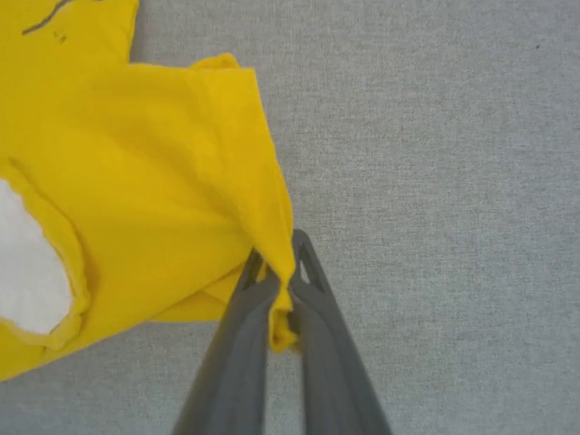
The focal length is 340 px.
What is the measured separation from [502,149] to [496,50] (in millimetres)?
62

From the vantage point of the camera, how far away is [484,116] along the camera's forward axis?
20.6cm

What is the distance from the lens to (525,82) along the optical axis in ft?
0.693

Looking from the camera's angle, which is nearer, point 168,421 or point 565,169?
point 168,421

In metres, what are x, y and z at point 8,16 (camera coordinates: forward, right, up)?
(0.172, -0.155, 0.111)

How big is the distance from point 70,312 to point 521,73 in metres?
0.274

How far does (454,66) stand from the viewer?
0.207 m

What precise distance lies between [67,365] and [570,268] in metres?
0.285

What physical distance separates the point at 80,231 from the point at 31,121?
7.2 centimetres

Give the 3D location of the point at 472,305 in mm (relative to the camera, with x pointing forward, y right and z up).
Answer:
(198, 102, -49)

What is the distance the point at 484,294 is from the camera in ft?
0.653

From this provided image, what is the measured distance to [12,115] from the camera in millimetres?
161

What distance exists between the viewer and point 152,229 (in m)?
0.129

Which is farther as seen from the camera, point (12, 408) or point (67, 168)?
point (12, 408)

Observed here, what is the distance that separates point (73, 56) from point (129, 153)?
3.31 inches

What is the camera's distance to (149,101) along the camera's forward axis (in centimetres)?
12.1

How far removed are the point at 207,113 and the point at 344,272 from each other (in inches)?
4.71

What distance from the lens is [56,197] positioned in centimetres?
13.4

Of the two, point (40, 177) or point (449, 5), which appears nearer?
point (40, 177)

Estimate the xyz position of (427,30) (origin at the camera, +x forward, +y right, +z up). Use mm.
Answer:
(207, 83, 113)

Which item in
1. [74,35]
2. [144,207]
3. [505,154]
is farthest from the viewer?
[505,154]

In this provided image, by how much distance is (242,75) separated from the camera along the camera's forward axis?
111 mm

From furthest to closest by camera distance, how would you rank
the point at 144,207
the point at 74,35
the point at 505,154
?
1. the point at 505,154
2. the point at 74,35
3. the point at 144,207
